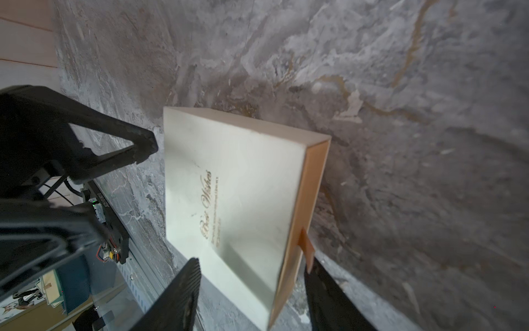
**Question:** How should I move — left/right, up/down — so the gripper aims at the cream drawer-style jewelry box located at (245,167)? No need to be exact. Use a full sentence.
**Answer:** The alignment correction needed for the cream drawer-style jewelry box in the end effector's frame is 0 inches to the left and 2 inches up.

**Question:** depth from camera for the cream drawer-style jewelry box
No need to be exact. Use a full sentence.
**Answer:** From the lens, the cream drawer-style jewelry box is about 3 inches away.

